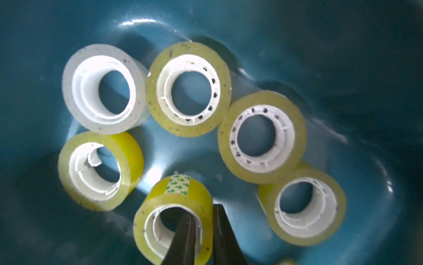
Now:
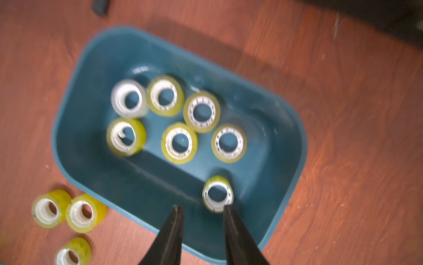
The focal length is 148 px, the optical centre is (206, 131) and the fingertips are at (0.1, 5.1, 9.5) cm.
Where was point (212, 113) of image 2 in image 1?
[280, 143]
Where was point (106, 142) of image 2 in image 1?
[60, 179]
